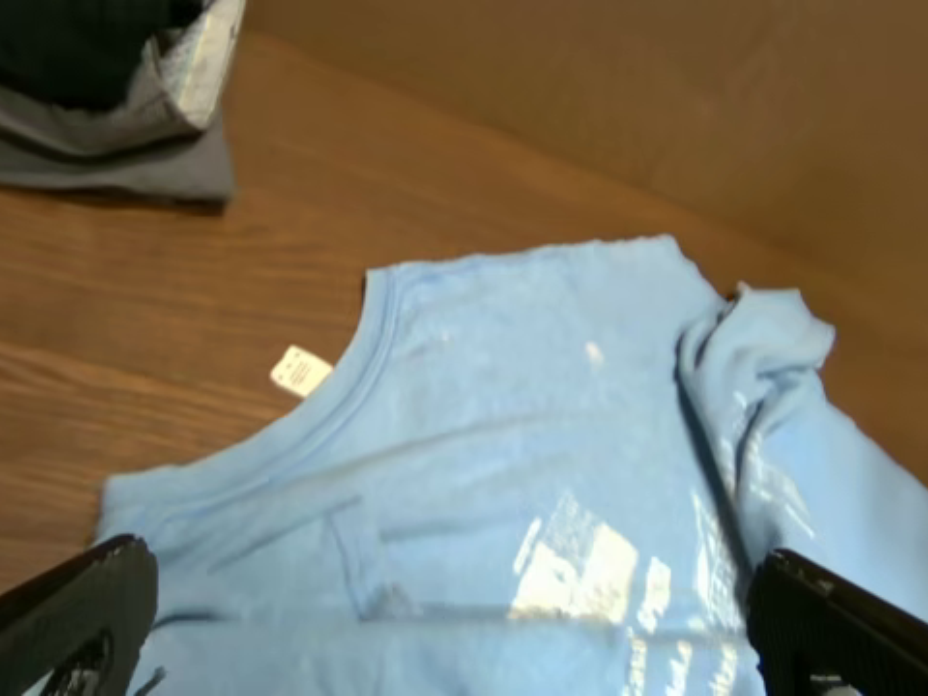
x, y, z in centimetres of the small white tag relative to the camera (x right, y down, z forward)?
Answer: (-7.5, 1.0, 30.8)
